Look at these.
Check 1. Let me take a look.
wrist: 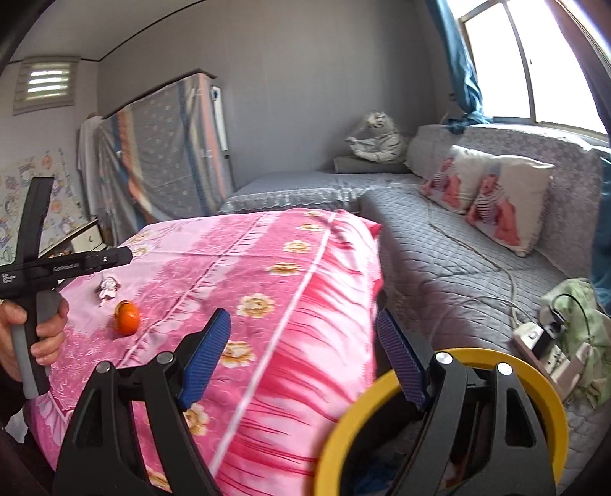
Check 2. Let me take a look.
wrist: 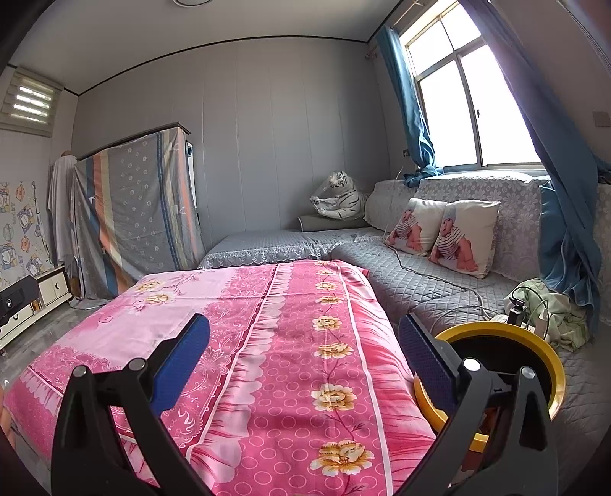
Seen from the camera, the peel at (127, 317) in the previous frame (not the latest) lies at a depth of 0.252 meters.
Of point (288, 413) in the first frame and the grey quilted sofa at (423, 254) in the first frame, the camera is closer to point (288, 413) in the first frame.
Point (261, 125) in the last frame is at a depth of 2.352 meters.
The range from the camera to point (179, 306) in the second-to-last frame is 0.310 meters.
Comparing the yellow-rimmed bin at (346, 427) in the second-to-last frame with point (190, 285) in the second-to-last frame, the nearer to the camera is the yellow-rimmed bin at (346, 427) in the second-to-last frame.
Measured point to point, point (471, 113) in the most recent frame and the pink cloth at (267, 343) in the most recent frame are 2.096 meters apart.
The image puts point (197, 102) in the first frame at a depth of 1.631 meters.
